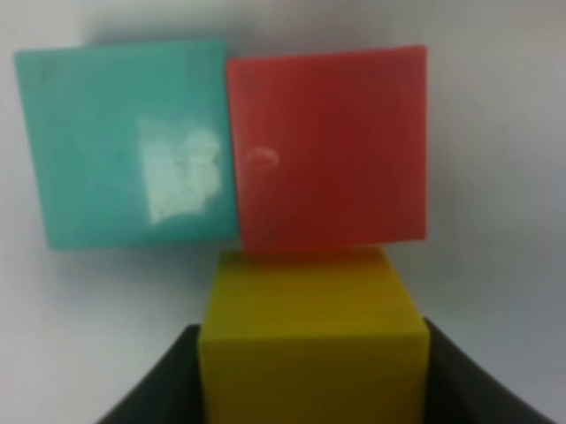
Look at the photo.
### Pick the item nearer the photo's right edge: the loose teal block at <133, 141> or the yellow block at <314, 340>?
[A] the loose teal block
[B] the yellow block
[B]

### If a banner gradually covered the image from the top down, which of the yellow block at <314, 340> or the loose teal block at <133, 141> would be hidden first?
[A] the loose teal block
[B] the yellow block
[A]

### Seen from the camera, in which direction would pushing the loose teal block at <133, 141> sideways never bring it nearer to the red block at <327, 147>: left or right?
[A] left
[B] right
[A]

